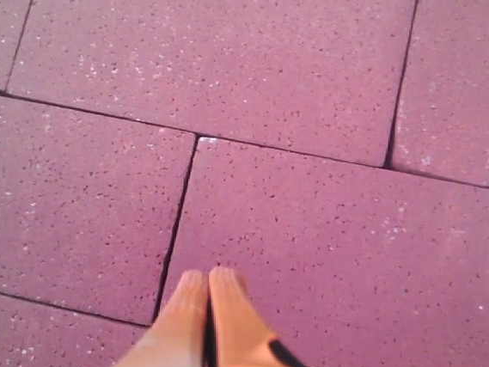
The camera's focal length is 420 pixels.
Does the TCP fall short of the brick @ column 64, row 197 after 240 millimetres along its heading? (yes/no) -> No
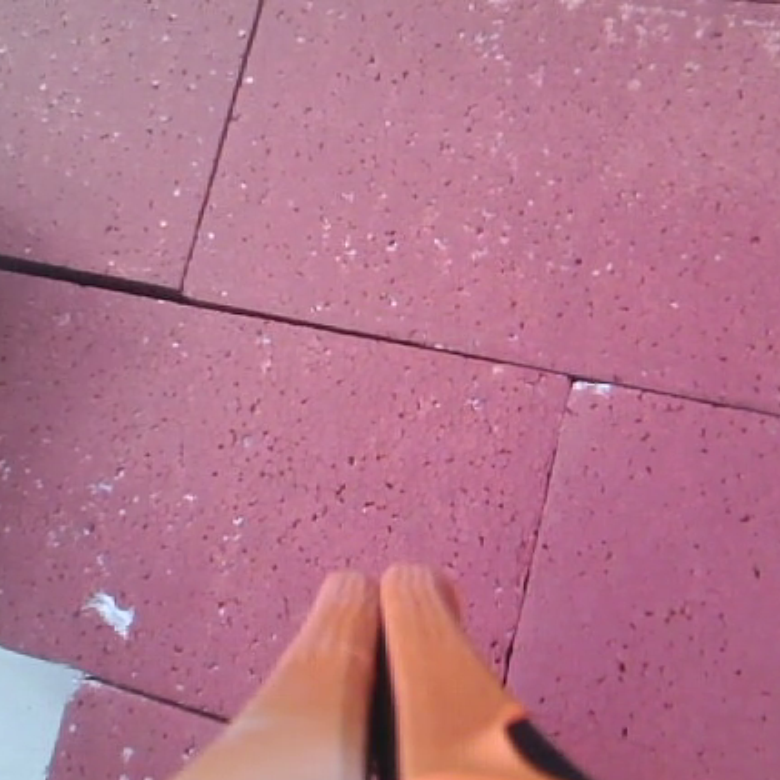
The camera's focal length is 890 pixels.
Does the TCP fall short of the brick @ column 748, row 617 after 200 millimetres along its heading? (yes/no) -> No
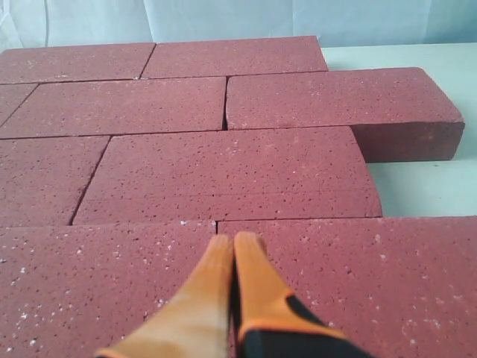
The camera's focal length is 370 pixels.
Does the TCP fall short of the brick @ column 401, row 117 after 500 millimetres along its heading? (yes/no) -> No
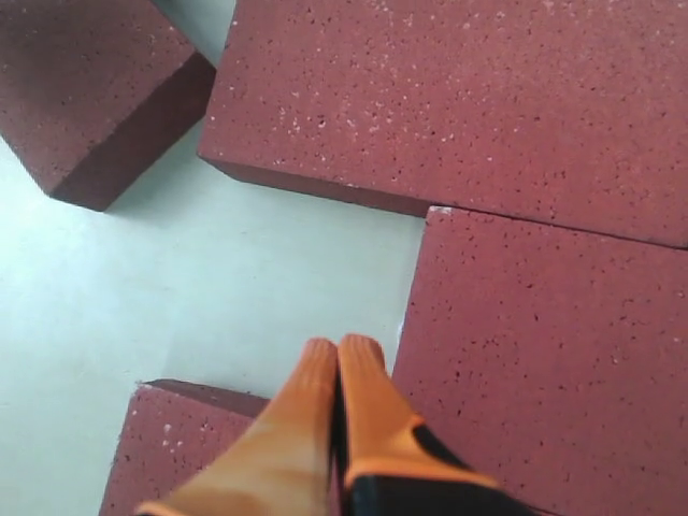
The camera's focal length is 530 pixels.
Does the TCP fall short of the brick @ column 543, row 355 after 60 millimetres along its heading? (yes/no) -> Yes
